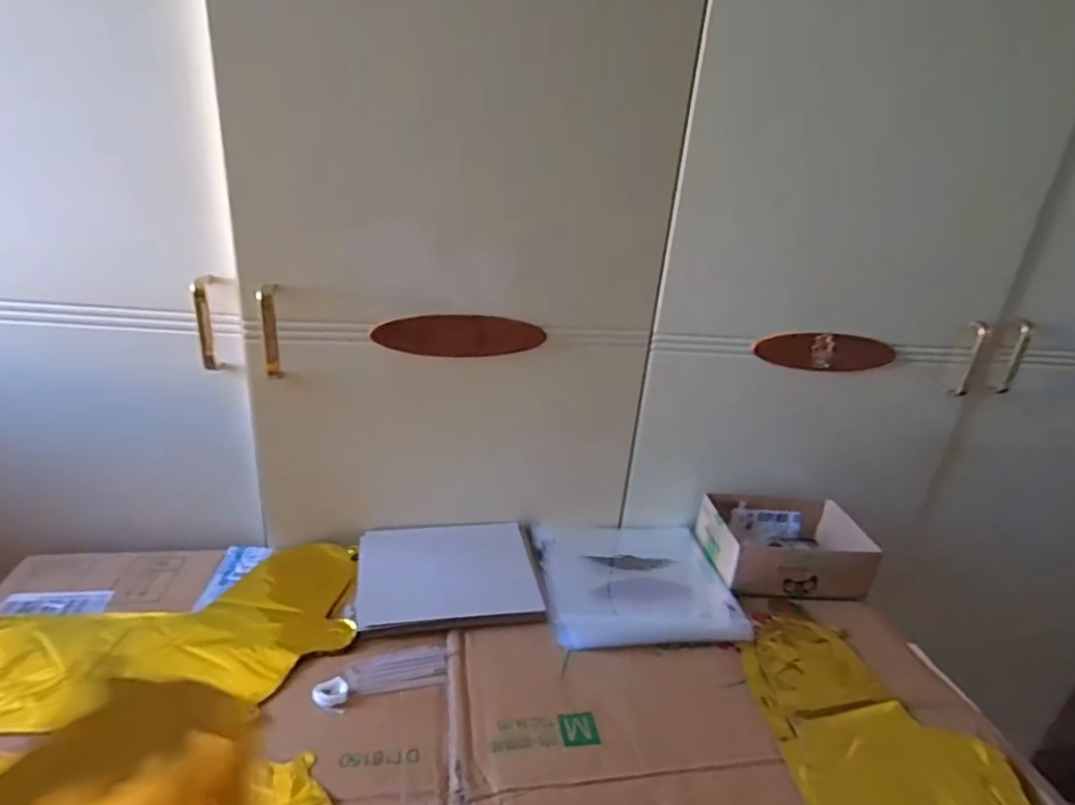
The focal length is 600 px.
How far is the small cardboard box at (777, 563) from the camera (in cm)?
76.5
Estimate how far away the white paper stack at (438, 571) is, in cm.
68.0
